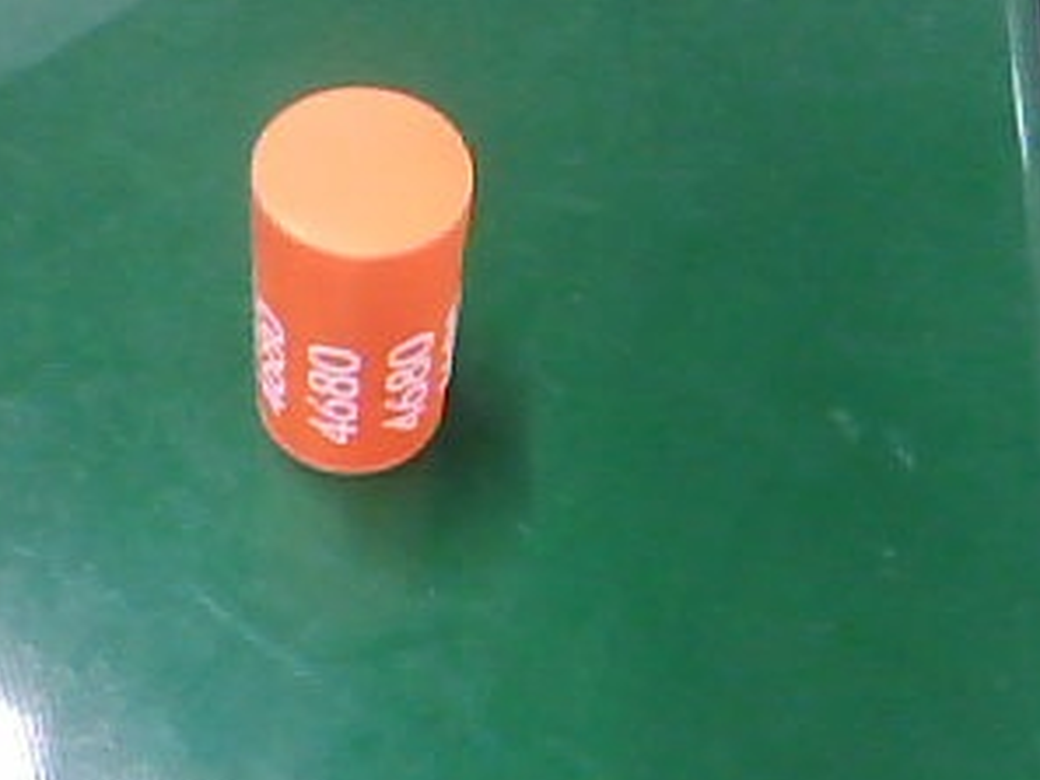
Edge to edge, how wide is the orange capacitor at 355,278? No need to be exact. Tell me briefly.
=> The span of the orange capacitor at 355,278 from edge to edge is 0.04 m.
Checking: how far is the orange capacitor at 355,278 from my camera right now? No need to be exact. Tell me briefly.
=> From the lens, the orange capacitor at 355,278 is about 0.34 m away.
